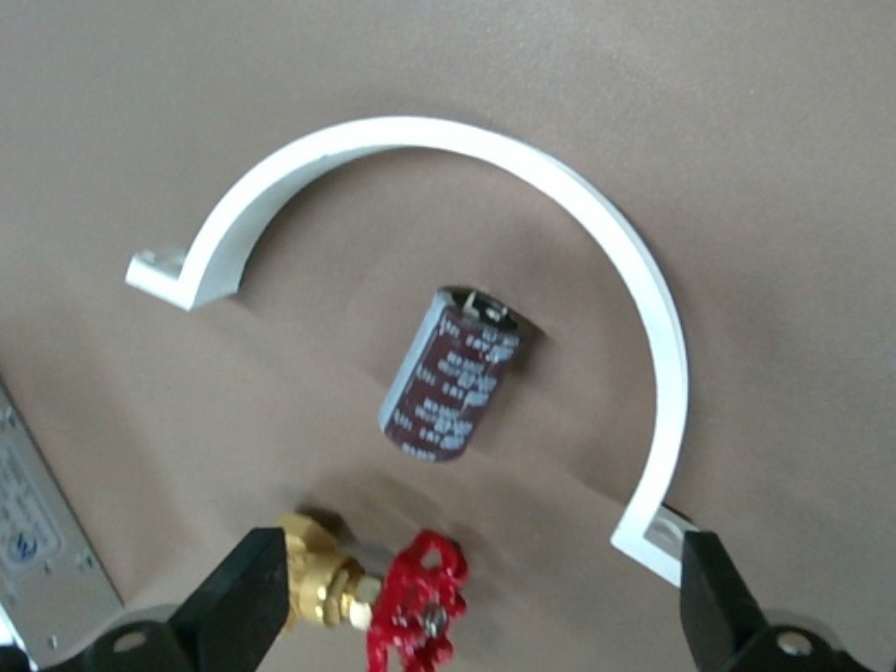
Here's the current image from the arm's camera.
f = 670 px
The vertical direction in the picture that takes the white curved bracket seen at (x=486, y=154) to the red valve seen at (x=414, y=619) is down.
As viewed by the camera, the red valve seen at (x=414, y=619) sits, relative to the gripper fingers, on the left.
